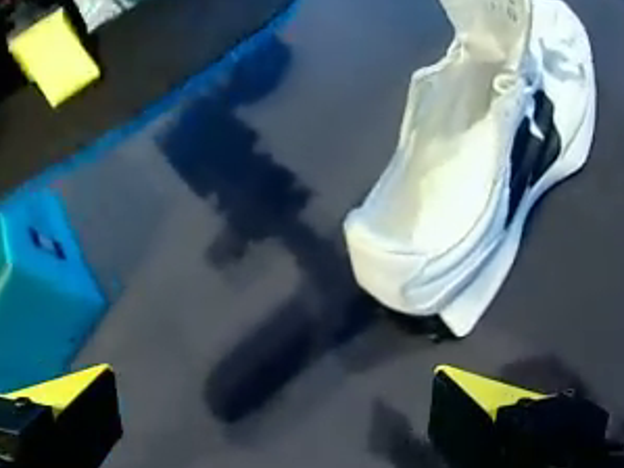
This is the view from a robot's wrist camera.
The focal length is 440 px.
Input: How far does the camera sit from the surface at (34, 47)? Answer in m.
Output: 0.133
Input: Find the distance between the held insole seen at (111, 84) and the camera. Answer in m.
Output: 0.131
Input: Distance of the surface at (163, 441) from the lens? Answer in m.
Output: 0.375
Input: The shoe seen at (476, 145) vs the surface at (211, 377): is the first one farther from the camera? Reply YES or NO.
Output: NO.
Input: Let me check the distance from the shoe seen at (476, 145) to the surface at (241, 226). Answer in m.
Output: 0.256
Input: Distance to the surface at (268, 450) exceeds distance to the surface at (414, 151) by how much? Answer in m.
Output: 0.055
